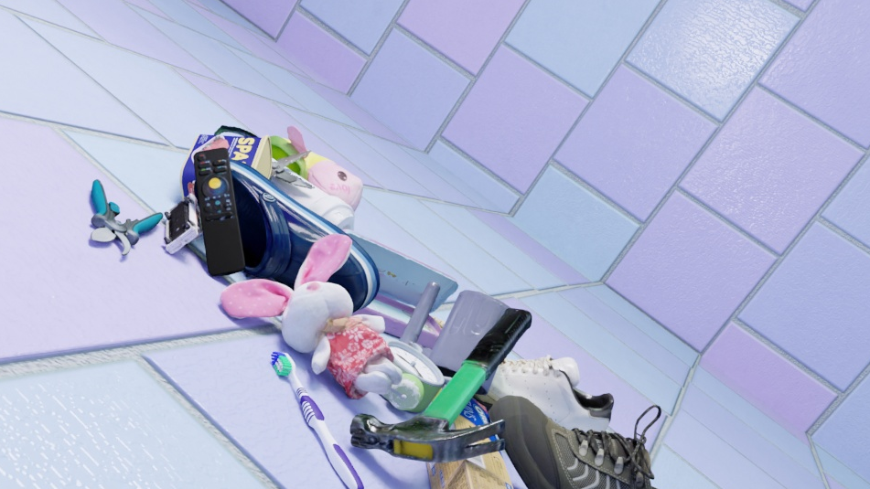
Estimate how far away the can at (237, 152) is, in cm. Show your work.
Edges: (182, 169), (270, 149)
True size across the view ≈ 11.5 cm
Size in pixels = √((270 - 182)² + (169 - 149)²) = 90 px
Focal length ≈ 840 px
Depth = focal length × true size / size in pixels = 840 × 11.5 / 90 = 107.3 cm
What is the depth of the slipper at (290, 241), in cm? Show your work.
Edges: (231, 179), (379, 283)
True size across the view ≈ 20.8 cm
Size in pixels = √((379 - 231)² + (283 - 179)²) = 181 px
Depth = focal length × true size / size in pixels = 840 × 20.8 / 181 = 96.5 cm
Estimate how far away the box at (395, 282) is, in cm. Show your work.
Edges: (347, 233), (458, 285)
True size across the view ≈ 16.0 cm
Size in pixels = √((458 - 347)² + (285 - 233)²) = 123 px
Depth = focal length × true size / size in pixels = 840 × 16.0 / 123 = 109.3 cm
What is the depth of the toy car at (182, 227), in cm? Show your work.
Edges: (193, 194), (167, 252)
True size across the view ≈ 7.1 cm
Size in pixels = √((193 - 167)² + (252 - 194)²) = 64 px
Depth = focal length × true size / size in pixels = 840 × 7.1 / 64 = 93.2 cm
